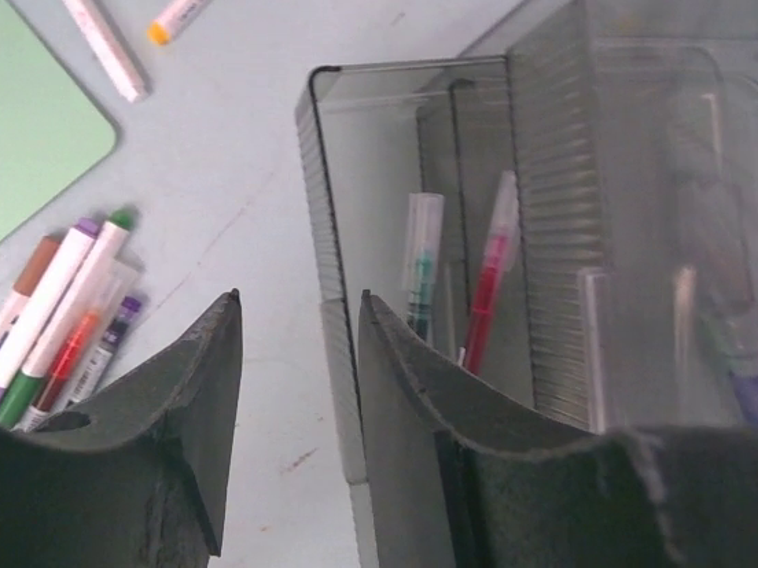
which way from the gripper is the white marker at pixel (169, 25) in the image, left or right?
left
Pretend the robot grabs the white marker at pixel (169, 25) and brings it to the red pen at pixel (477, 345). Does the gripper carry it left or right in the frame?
right
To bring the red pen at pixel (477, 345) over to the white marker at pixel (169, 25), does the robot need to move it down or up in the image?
up
